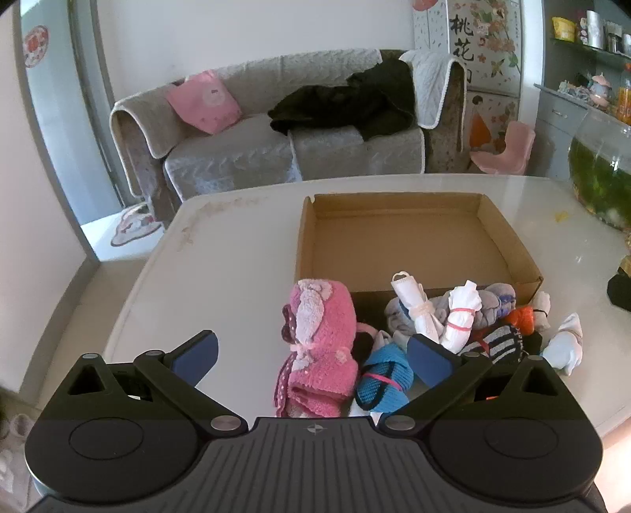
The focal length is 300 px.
| depth reading for pixel (108, 373) | 7.1 cm |
| depth reading for pixel (68, 263) | 109.8 cm |
| depth reading for pixel (423, 199) | 49.2 cm |
| depth reading for pixel (428, 55) | 99.1 cm |
| depth reading for pixel (133, 270) | 127.1 cm |
| depth reading for pixel (130, 334) | 37.0 cm |
| pixel (310, 21) depth value | 127.7 cm |
| dist pixel (310, 21) to pixel (428, 55) | 78.8 cm |
